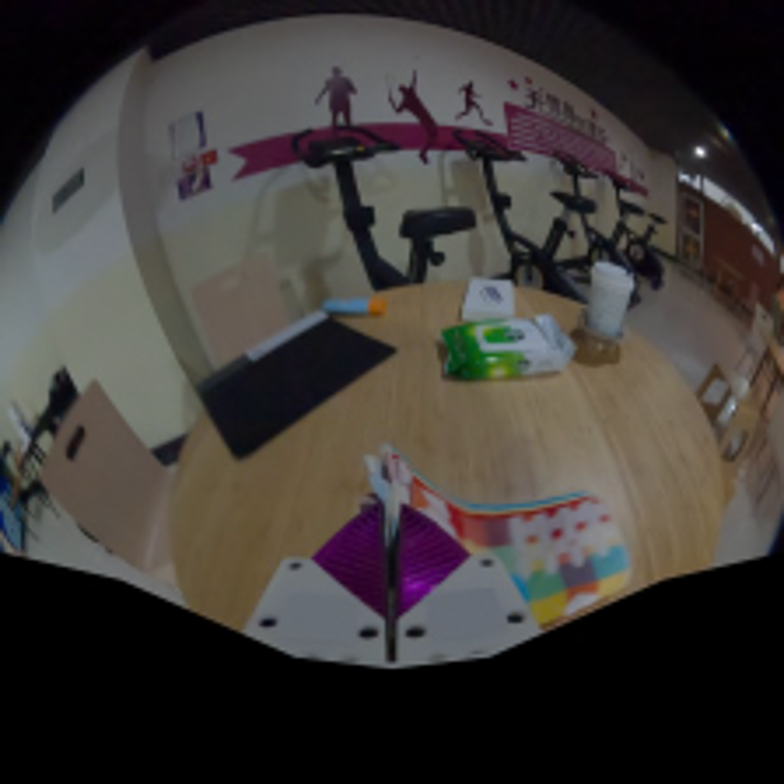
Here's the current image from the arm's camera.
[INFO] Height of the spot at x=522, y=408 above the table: 0 inches
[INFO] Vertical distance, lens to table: 12 inches
